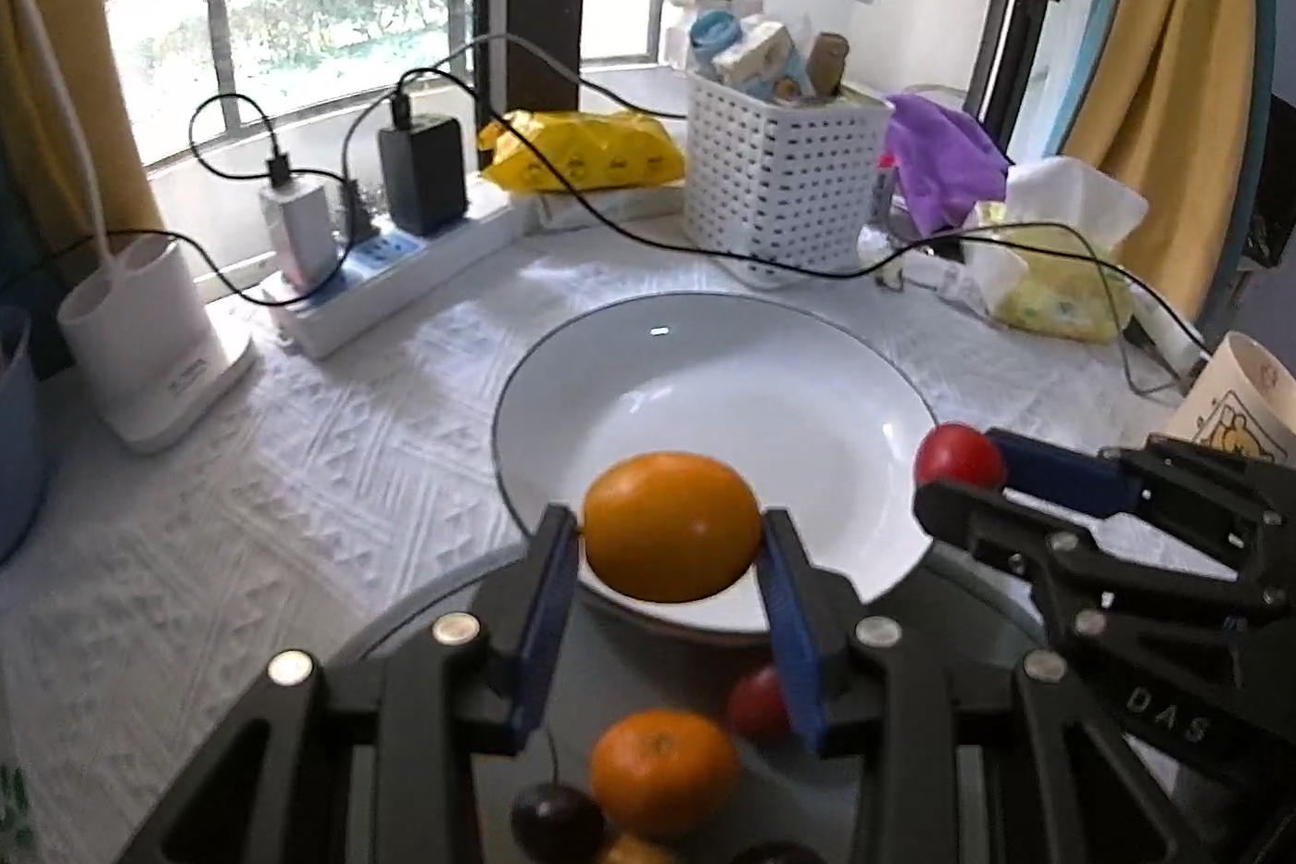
To fit around the round orange near x=671, y=526, the fingers should spread 35 mm.
When the white plate near x=722, y=378 and the round orange near x=671, y=526 are compared by camera distance, the farther is the white plate.
